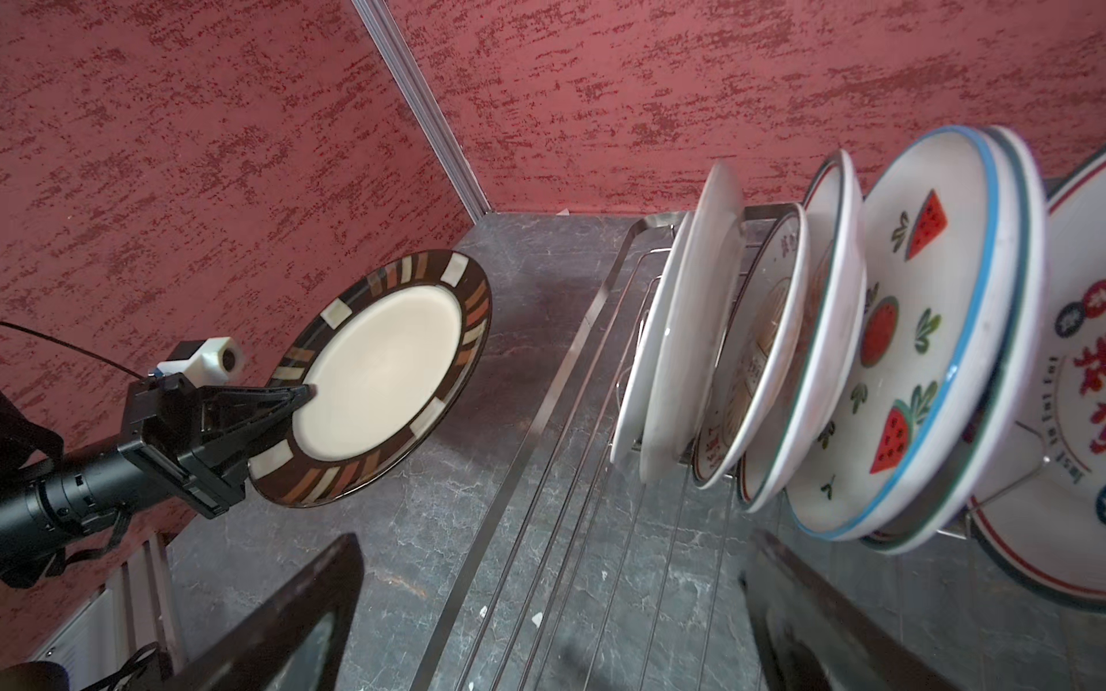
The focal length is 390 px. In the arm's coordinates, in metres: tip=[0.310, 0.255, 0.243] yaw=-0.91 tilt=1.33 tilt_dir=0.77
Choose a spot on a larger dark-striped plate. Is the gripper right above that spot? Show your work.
Larger dark-striped plate: pixel (294, 478)
Going straight down, the gripper lands: below the image
Gap right in the image: about -0.221 m
Gap up in the image: about 0.106 m
Image right, in the arm's axes = (cos(yaw), sin(yaw)) = (cos(-0.91), sin(-0.91)) = (0.614, -0.790)
Image up, in the arm's axes = (-sin(yaw), cos(yaw)) = (0.790, 0.614)
Move = gap right * image right + gap up * image up = -0.221 * (0.614, -0.790) + 0.106 * (0.790, 0.614) = (-0.052, 0.240) m
Goal = tip + move = (0.310, 0.255) + (-0.052, 0.240) = (0.258, 0.495) m
Distance to move = sqrt((-0.052)^2 + 0.240^2) = 0.246 m
Lined up (within 0.02 m)? 0.246 >= 0.02, so no
